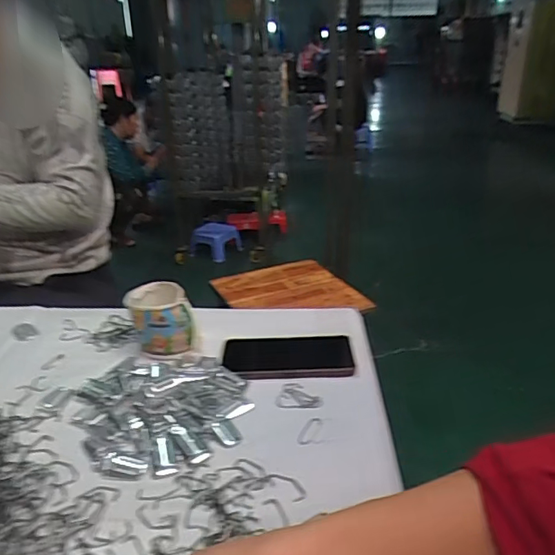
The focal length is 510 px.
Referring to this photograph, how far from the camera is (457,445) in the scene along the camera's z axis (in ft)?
6.731

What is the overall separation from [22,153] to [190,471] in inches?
26.22

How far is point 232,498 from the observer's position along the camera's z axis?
0.456 m

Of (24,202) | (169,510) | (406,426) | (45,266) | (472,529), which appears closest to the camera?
(472,529)

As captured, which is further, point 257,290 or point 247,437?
point 257,290

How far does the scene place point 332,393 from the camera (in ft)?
1.916

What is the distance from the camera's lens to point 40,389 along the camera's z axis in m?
0.614

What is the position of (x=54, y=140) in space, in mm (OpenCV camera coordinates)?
(-378, -233, 862)

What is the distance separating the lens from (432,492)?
32.3 cm

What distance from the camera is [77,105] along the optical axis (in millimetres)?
896

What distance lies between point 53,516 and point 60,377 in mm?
221

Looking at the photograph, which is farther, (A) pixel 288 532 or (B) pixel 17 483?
(B) pixel 17 483

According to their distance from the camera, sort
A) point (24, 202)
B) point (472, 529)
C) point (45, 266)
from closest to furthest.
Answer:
point (472, 529) → point (24, 202) → point (45, 266)

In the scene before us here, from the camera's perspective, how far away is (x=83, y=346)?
698 millimetres

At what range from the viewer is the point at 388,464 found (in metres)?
0.488

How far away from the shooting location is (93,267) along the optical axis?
40.54 inches

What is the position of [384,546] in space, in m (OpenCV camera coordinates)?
(0.064, 0.160, 0.303)

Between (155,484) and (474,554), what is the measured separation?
292 mm

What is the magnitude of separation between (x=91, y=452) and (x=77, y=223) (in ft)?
1.730

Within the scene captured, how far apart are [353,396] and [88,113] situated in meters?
0.696

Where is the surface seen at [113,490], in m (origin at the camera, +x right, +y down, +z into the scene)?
(-0.151, 0.197, 0.470)

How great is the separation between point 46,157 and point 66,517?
0.637 metres
